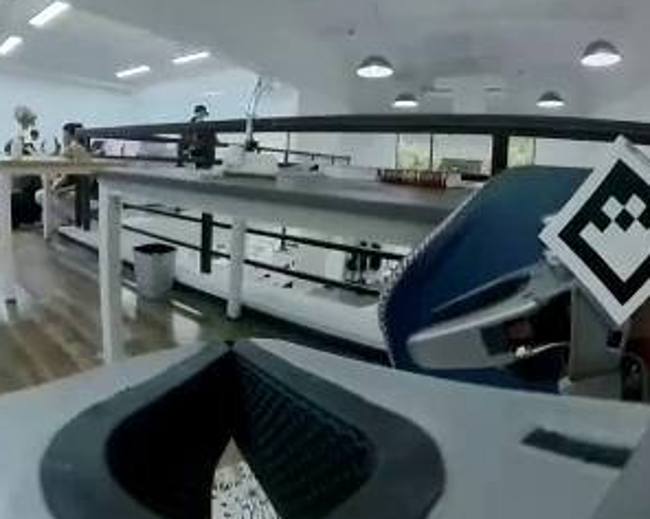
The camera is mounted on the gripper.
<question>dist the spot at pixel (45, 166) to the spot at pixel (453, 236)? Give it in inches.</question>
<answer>69 inches</answer>
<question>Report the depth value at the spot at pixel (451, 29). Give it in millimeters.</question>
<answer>5235 millimeters</answer>
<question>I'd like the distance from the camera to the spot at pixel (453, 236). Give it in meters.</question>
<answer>0.43 meters</answer>
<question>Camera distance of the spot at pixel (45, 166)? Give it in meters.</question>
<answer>1.20 meters</answer>
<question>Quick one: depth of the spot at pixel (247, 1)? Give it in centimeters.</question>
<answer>344 centimeters</answer>
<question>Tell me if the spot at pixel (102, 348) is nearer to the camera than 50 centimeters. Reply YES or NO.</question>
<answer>NO</answer>
